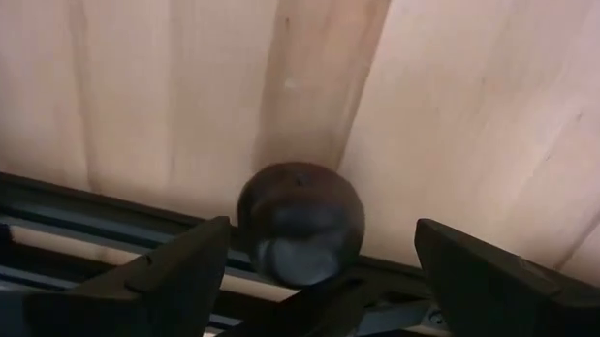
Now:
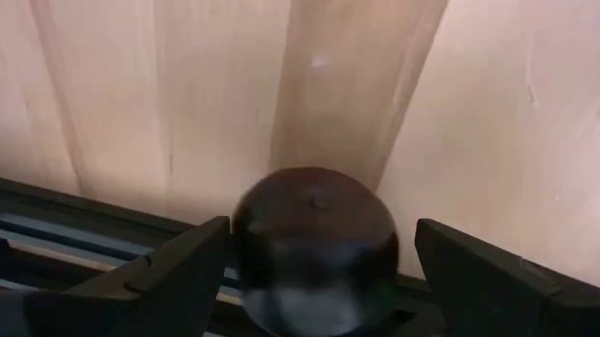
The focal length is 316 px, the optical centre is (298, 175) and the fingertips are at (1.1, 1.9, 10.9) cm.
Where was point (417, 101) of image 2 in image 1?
[360, 114]
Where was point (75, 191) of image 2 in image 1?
[86, 187]
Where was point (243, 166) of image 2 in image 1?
[231, 166]
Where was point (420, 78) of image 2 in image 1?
[362, 97]
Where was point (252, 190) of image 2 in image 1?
[246, 190]
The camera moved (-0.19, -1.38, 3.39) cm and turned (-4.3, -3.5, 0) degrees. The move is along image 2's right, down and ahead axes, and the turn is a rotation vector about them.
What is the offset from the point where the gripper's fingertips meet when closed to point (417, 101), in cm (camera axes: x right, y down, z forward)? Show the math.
Match in image 1: (360, 114)
Lens distortion: small
Without the rotation = (360, 114) rotated by (4.3, 3.5, 0) degrees = (382, 88)
Parallax in x = 382 − 417 = -35 px
Pixels from centre = 382 − 298 = 84 px
Depth = (focal length × move right − pixels from centre × move ahead) / parallax = (316 × (-0.19) − 84 × 3.39) / (-35) = (-60.04 − 284.76) / (-35) = -344.8 / (-35) = 9.9 cm
Right of the camera = (x − centre x) × depth / focal length = (417 − 298) × 9.9 / 316 = 3.7 cm
Down from the camera = (y − centre y) × depth / focal length = (101 − 175) × 9.9 / 316 = -2.3 cm
From the fingertips = (right, down, depth) − fingertips = (3.7, -2.3, 9.9) − (1.1, 1.9, 10.9) = (2.6, -4.2, -1.0) cm
Between the fingers? no
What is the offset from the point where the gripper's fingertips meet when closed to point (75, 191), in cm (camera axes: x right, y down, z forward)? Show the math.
Match in image 1: (86, 187)
Lens distortion: small
Without the rotation = (86, 187) rotated by (4.3, 3.5, 0) degrees = (113, 163)
Parallax in x = 113 − 75 = 38 px
Pixels from centre = 113 − 298 = -185 px
Depth = (focal length × move right − pixels from centre × move ahead) / parallax = (316 × (-0.19) − (-185) × 3.39) / 38 = (-60.04 − (-627.15)) / 38 = 567.11 / 38 = 14.9 cm
Right of the camera ≈ -10.7 cm
Down from the camera ≈ 0.8 cm
From the fingertips = (right, down, depth) − fingertips = (-10.7, 0.8, 14.9) − (1.1, 1.9, 10.9) = (-11.8, -1.1, 4.0) cm
Between the fingers? no
